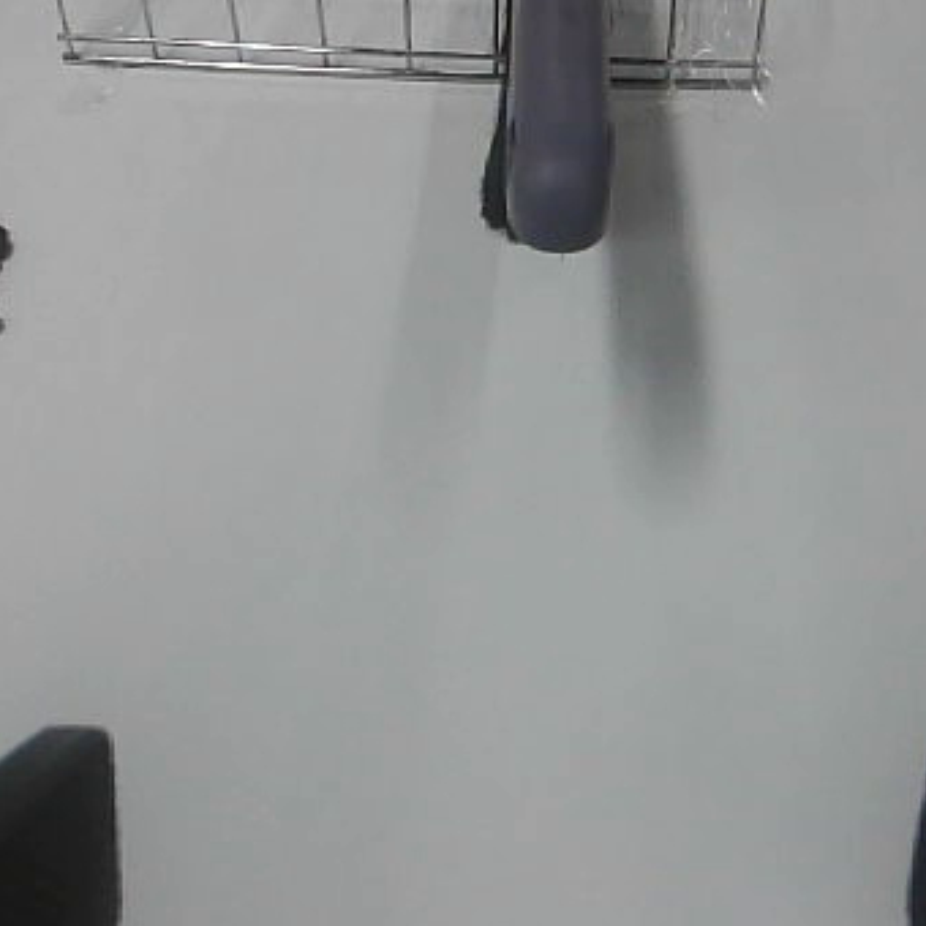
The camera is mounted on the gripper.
Q1. Tell me whether the brush handle sits left of the fingers.
A1. no

Q2. fingertips to the brush handle, forward component along the gripper's pointing direction only (millimetres)? A rough figure will do. Spell it out.
A2. two hundred sixty-three millimetres

